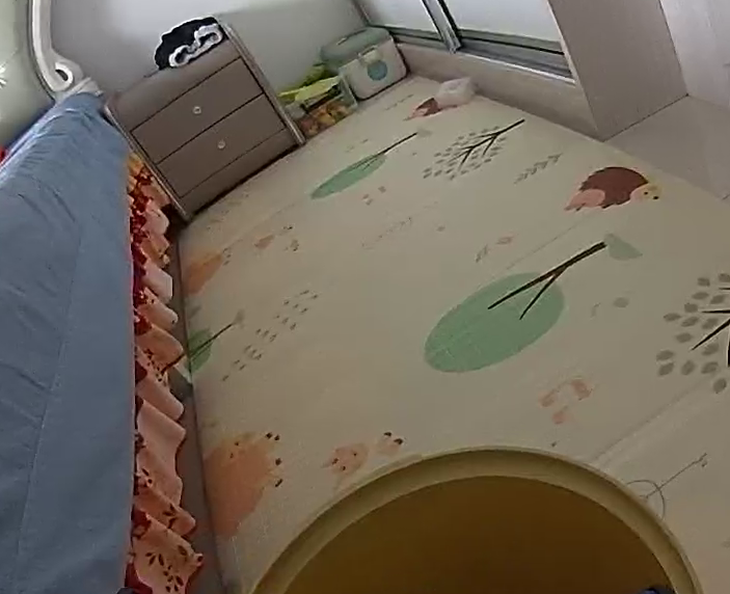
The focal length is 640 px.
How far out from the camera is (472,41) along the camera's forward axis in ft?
4.986

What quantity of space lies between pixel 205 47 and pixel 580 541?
5.650 feet

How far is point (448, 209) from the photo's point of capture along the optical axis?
1181 mm

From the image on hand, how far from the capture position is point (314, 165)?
170.1 centimetres

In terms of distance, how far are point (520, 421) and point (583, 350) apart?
0.411ft

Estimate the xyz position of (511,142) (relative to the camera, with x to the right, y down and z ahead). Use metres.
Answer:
(0.296, -0.327, 1.277)

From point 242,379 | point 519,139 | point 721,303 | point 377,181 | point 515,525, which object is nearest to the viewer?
point 515,525

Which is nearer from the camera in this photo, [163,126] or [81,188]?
[81,188]

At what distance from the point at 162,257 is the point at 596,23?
1.012 m

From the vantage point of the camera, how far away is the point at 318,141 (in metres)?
1.861

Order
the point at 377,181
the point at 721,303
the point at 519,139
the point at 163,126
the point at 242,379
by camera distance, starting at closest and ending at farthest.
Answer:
the point at 721,303
the point at 242,379
the point at 519,139
the point at 377,181
the point at 163,126

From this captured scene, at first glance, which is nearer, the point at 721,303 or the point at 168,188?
the point at 721,303

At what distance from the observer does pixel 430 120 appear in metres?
1.562

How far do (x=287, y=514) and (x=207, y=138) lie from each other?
1.320 meters

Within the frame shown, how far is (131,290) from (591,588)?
2.835 ft

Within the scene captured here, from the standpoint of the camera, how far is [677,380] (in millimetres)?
655

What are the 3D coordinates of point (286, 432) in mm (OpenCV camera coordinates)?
(-116, 195, 910)

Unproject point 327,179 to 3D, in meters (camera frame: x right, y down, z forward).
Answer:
(-0.093, -0.296, 1.577)

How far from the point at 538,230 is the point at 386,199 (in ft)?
1.349

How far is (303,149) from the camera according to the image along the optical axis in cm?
186.8

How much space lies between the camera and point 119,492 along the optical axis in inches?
23.64

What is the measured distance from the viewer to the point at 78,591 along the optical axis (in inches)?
17.16

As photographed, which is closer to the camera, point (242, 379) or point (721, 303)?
point (721, 303)
